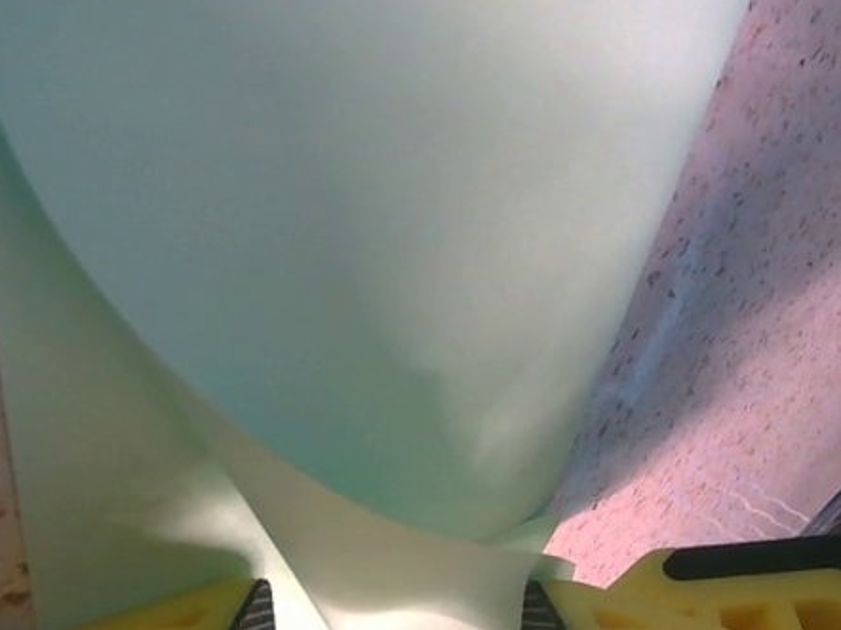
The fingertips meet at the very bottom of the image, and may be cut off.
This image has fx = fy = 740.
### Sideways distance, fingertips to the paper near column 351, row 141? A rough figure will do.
left 5mm

